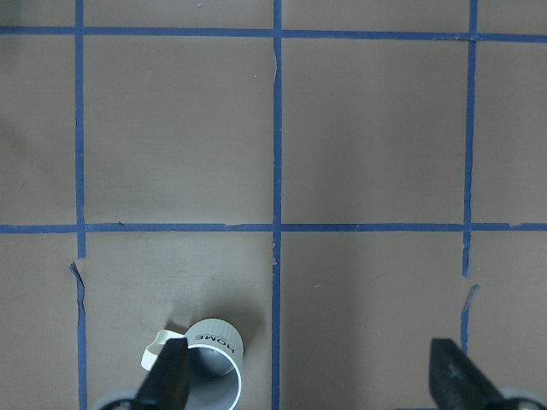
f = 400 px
The remaining forward travel before the fingers are even with the cup seen at [215, 343] is 240 mm.
Centering the tool tip on the cup seen at [215, 343] calls for a sideways translation of 77 mm to the left.
